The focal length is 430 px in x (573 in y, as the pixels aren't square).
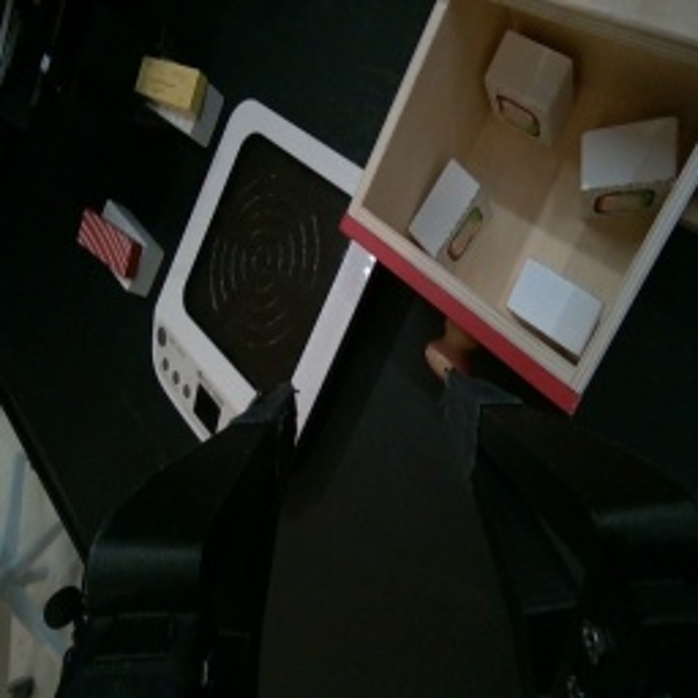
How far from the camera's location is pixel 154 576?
70 mm

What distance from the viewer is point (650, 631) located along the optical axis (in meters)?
0.066

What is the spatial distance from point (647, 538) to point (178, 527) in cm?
8.0

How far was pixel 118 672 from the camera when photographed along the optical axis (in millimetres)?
65

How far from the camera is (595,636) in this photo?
0.073m

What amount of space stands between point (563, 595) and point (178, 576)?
0.087m

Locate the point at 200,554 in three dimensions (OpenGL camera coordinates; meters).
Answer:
(-0.025, -0.026, -0.071)

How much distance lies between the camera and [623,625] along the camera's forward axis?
0.067 metres

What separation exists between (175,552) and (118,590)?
10 mm

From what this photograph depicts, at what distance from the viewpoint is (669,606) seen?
6.9cm

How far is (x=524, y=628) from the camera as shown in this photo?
100mm

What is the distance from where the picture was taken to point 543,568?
0.106 m

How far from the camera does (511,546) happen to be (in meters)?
0.109

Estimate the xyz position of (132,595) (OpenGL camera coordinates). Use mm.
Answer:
(-36, -31, -70)

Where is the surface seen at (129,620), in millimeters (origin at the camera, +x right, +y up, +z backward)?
(-37, -34, -70)
